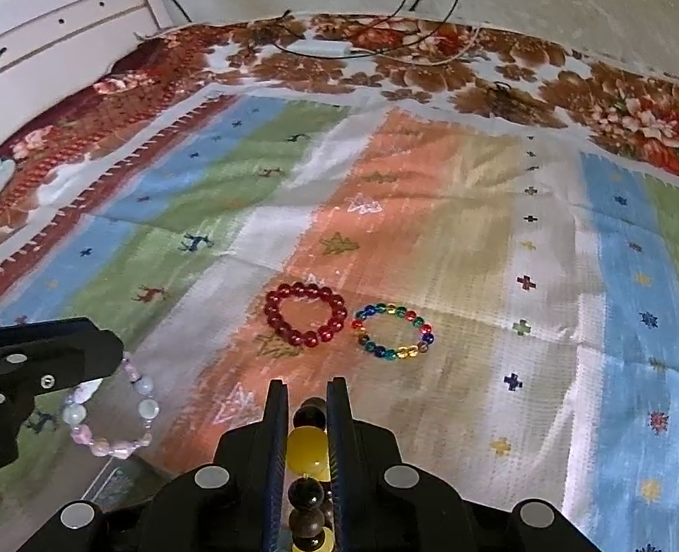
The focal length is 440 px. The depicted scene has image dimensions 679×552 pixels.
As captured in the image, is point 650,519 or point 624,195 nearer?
point 650,519

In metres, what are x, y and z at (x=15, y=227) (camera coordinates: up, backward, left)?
(0.075, -0.492, 0.461)

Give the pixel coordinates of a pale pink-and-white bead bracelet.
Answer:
[110, 415]

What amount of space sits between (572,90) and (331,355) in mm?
734

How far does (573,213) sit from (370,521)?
50.3 cm

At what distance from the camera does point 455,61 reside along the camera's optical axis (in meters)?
0.797

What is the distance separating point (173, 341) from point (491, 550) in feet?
1.085

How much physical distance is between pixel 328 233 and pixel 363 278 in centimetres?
7.6

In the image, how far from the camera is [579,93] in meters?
0.705

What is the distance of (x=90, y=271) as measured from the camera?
417mm

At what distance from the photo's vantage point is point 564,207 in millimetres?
477

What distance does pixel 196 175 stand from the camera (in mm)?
546

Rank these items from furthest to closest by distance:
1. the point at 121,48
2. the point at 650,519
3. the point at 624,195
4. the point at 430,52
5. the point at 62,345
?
the point at 121,48 > the point at 430,52 > the point at 624,195 > the point at 650,519 > the point at 62,345

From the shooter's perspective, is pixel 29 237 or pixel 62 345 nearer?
pixel 62 345

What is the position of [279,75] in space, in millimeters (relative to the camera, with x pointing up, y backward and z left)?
(411, -816, 118)

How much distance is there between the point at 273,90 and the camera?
2.492 feet

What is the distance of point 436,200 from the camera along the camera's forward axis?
49.3 cm

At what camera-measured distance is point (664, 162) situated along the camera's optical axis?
1.890ft
